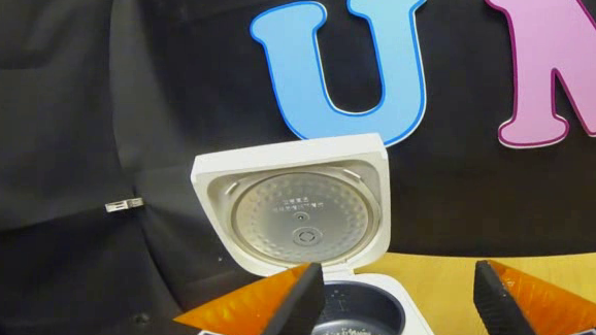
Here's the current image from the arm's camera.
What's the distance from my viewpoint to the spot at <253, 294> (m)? Roughly 0.128 m
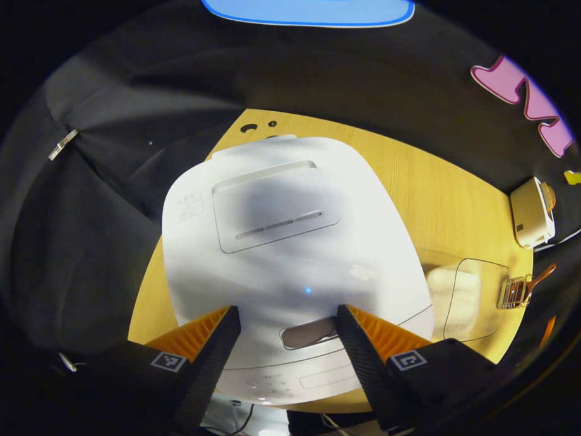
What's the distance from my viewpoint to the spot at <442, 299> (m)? Roughly 0.251 m
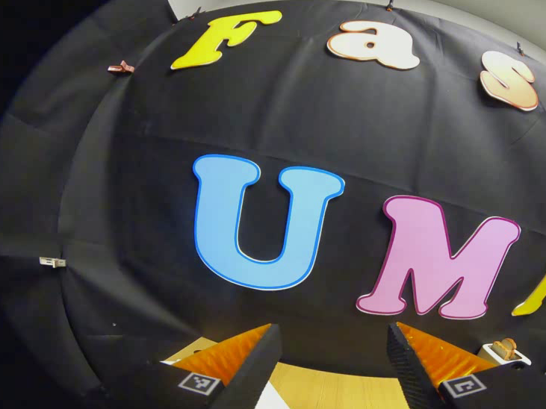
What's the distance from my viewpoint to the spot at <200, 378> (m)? Roughly 0.065 m
